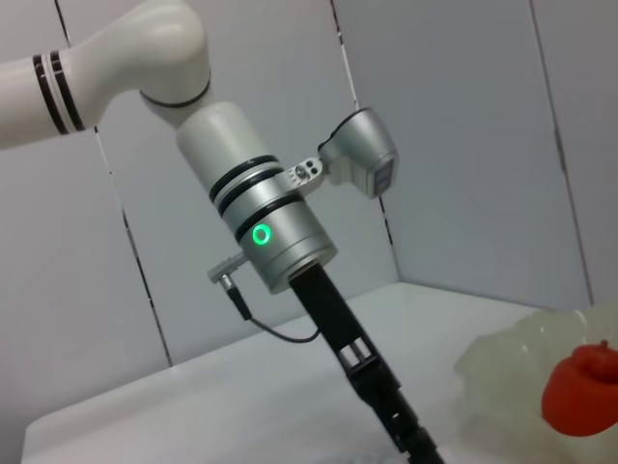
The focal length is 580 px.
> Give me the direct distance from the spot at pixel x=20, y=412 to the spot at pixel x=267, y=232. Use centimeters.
62.2 cm.
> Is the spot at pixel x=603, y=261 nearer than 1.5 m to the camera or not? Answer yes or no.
Yes.
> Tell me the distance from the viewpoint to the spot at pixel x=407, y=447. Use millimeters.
378 mm.
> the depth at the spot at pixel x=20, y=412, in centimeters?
81.2 cm.
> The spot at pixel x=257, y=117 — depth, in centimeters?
89.8 cm.
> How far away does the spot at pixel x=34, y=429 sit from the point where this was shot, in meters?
0.738 m.
